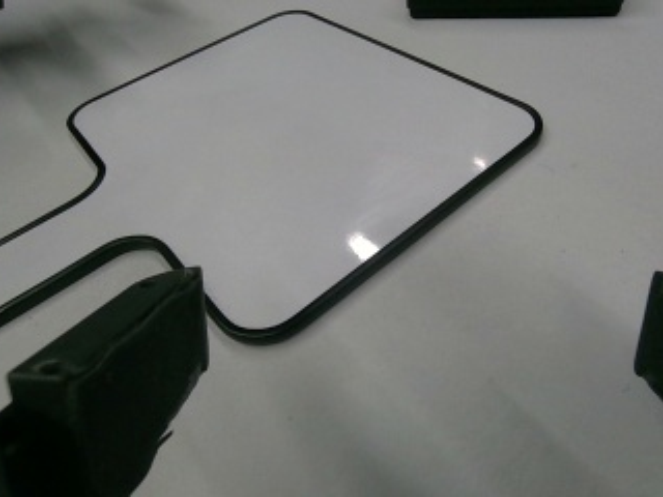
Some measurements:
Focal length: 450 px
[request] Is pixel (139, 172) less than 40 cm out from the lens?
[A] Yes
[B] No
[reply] A
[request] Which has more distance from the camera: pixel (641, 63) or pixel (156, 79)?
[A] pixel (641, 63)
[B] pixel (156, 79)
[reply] B
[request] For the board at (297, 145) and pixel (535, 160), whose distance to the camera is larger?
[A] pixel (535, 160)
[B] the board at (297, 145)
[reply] B
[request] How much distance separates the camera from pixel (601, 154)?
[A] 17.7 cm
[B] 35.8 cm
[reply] A
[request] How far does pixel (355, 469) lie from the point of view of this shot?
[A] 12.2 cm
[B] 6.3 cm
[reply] A
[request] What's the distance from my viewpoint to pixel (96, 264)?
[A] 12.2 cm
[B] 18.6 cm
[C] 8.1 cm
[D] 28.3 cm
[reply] B
